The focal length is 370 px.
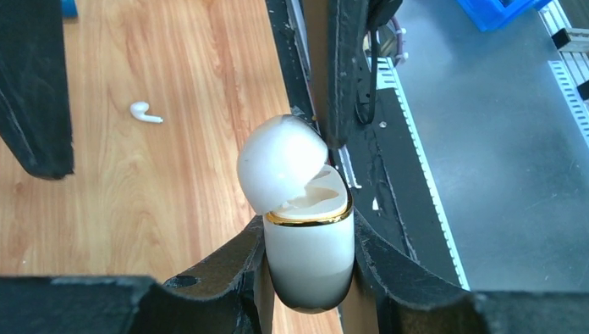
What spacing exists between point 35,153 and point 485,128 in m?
0.547

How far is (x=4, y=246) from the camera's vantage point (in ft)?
0.998

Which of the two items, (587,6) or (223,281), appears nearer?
(223,281)

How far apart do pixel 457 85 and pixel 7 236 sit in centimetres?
55.4

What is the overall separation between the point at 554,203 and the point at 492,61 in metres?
0.241

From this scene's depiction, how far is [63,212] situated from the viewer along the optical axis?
325 mm

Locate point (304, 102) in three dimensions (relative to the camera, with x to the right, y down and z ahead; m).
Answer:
(0.013, -0.080, 0.458)

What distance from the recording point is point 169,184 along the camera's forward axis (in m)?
0.359

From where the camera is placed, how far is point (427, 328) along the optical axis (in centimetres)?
4.6

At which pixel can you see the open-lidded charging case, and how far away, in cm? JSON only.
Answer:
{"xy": [301, 215], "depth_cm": 8.0}

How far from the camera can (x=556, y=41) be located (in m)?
0.647

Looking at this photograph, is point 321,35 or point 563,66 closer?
point 321,35

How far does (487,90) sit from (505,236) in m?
0.227

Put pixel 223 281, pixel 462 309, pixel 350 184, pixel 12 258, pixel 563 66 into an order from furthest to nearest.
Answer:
pixel 563 66 > pixel 350 184 > pixel 12 258 > pixel 223 281 > pixel 462 309

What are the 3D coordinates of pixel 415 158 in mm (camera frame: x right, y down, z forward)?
(154, -11, 456)

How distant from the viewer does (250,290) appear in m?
0.071

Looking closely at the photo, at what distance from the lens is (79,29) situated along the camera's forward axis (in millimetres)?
389

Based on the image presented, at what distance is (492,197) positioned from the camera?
0.473 m
